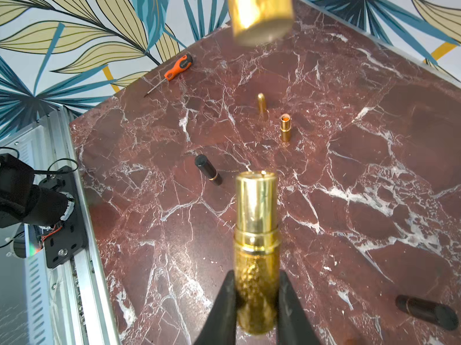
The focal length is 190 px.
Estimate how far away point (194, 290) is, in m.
0.303
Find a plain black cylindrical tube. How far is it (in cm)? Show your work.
Position in the image: (435, 313)
Edge pixels: (396, 297), (458, 322)
Size in the image = sqrt((458 - 396)^2 + (322 - 297)^2) = 67 px
Real size: about 7.1 cm
Depth = focal length * real size / size in the image = 190 * 7.1 / 67 = 20.1 cm
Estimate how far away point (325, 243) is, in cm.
29.8
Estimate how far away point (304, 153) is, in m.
0.364
